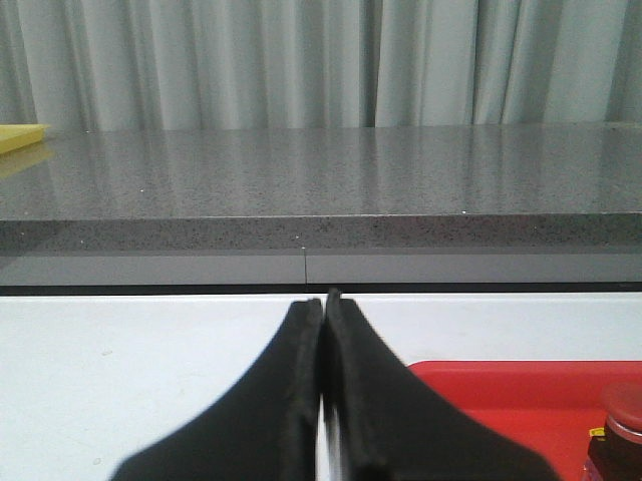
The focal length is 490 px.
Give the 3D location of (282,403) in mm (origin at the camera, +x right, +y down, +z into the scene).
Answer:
(-6, 28, 75)

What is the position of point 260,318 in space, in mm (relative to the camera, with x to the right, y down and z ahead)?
(-66, 108, 532)

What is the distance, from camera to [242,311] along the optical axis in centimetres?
54.6

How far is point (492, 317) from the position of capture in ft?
1.70

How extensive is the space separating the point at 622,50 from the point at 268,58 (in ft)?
2.54

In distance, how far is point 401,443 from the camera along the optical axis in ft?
0.20

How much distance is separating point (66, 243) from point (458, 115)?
33.73 inches

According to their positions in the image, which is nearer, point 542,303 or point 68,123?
point 542,303

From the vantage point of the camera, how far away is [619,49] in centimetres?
106.6

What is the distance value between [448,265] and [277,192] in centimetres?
23.4

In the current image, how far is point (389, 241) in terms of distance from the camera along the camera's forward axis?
0.55 metres

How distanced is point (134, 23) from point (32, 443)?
977mm

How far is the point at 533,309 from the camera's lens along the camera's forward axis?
529 millimetres

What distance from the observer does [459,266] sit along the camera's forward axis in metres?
0.56

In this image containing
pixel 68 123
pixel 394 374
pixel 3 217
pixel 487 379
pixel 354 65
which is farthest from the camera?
pixel 68 123

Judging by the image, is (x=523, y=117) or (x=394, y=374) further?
(x=523, y=117)

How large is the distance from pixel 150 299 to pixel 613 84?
3.505 ft

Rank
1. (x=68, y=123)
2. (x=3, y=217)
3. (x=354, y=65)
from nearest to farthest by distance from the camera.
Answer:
1. (x=3, y=217)
2. (x=354, y=65)
3. (x=68, y=123)

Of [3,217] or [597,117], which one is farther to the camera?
[597,117]

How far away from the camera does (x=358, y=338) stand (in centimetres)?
9.9

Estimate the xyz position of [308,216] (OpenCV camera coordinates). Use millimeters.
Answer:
(-15, -2, 545)

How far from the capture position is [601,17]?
3.479 ft

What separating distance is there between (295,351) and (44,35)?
1.26 metres
